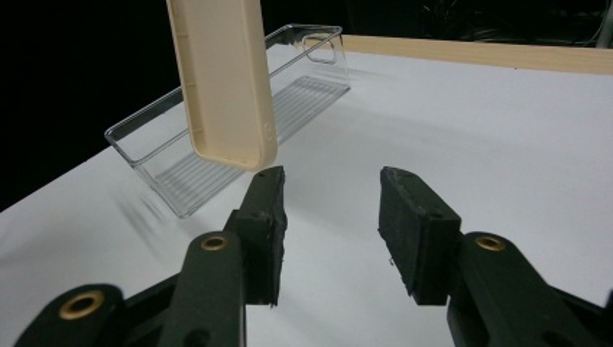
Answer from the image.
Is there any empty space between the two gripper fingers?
Yes, there is.
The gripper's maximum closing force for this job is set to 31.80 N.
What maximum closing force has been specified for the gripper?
The maximum closing force specified is 31.80 N.
The point at (553, 208) is how far from the camera? [cm]
Approximately 20.1 cm.
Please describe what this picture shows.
A dark two-fingered gripper is open over a white surface, with a cream-coloured, shallow, rounded-corner object at the upper left in front of a long clear plastic bin.
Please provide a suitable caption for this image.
An open gripper faces a cream-coloured object and a transparent container on a white work surface.
